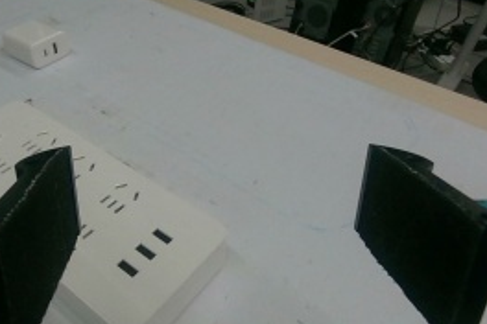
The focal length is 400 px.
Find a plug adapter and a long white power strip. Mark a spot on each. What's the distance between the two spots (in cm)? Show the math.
Plug adapter: at (35, 43), depth ~ 40.1 cm
Long white power strip: at (144, 264), depth ~ 21.8 cm
Difference in the image plane ~ 22.9 cm
Depth difference = 40.1 - 21.8 = 18.3 cm
Straight-line distance = sqrt(difference in the image plane**2 + depth difference**2) = sqrt(22.9**2 + 18.3**2) = 29.3 cm
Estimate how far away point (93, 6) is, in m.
0.529
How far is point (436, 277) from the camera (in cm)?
8.1
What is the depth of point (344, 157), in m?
0.323
